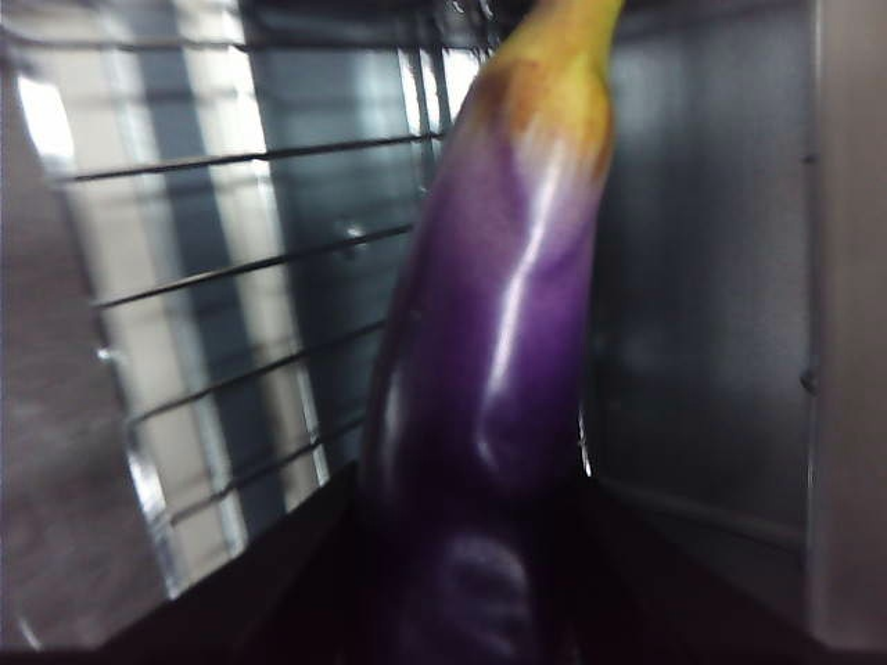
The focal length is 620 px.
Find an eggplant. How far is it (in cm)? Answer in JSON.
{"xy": [469, 430], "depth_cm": 8.3}
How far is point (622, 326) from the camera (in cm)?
29.6
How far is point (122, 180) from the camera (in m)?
0.183
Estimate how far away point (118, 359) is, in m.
0.188
